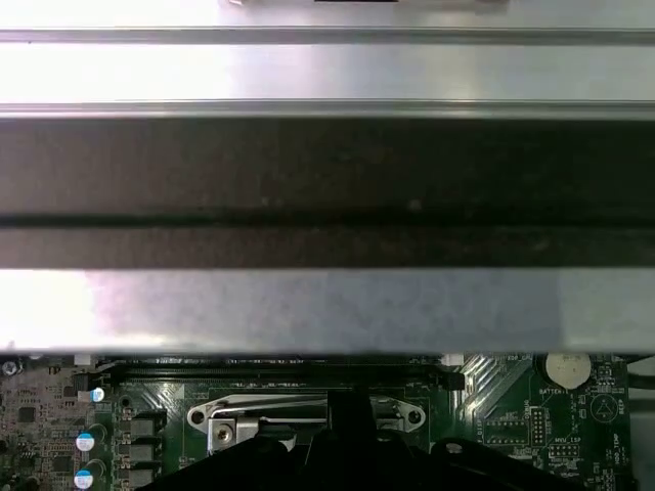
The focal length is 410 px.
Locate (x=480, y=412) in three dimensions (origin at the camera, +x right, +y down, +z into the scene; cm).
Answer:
(6.8, 7.1, 17.6)

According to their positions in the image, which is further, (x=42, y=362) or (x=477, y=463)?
(x=42, y=362)

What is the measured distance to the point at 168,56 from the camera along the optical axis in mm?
207

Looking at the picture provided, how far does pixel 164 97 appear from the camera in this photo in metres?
0.205

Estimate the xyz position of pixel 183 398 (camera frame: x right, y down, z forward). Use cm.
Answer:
(-6.1, 6.4, 17.5)

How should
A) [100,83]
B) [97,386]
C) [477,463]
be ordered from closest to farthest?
[477,463] < [97,386] < [100,83]

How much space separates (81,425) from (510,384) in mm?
188

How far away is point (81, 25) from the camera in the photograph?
0.206m

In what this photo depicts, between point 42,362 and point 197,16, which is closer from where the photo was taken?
point 42,362

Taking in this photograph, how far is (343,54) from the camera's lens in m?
0.208

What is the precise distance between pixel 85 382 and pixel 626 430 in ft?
0.756

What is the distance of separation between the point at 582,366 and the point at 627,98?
141mm

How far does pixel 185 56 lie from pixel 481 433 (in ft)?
0.752

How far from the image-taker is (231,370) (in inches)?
6.92

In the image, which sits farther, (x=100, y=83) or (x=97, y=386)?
(x=100, y=83)

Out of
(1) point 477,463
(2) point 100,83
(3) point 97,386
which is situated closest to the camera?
(1) point 477,463

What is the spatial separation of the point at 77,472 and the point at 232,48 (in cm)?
20.6

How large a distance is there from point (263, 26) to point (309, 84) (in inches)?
1.54

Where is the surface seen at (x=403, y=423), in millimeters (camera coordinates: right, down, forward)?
(34, 75, 174)

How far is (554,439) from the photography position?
0.577ft

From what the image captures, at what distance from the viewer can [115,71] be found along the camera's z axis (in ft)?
0.675

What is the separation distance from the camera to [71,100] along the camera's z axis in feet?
0.669

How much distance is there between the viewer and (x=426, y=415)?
17.6cm
